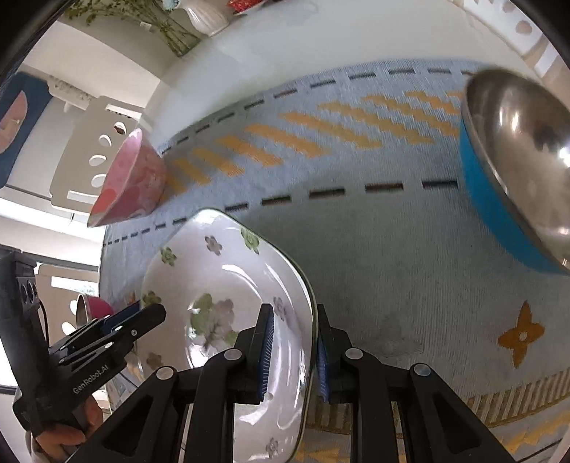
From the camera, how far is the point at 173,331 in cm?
16.9

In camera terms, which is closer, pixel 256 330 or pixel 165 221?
pixel 256 330

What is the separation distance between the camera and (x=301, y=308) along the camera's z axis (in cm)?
10.0

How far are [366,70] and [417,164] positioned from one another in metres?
0.122

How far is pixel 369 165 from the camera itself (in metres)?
0.148

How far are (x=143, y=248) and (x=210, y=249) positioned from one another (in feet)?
0.548

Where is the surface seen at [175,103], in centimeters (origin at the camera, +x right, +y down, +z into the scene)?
(-21.0, -25.4, 34.7)

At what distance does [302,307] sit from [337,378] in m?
0.040

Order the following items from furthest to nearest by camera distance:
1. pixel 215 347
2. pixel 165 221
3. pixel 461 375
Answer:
pixel 165 221 > pixel 215 347 > pixel 461 375

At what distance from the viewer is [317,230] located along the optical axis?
154 millimetres

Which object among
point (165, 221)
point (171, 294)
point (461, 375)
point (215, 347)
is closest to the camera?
point (461, 375)

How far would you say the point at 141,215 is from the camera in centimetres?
25.9

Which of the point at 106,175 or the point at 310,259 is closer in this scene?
the point at 310,259

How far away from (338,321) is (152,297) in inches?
6.33

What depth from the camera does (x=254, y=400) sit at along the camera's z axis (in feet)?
0.193

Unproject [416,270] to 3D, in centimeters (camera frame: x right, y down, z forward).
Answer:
(8.0, 2.2, 11.8)

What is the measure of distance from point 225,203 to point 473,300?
8.21 inches

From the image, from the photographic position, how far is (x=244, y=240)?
0.133 m

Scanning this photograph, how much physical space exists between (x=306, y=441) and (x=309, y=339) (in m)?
0.109

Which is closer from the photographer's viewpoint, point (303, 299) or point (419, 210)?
point (303, 299)

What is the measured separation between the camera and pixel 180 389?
0.187ft

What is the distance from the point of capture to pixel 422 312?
0.358 ft

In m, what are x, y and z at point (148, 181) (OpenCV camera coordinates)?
(-0.163, -0.064, 0.229)
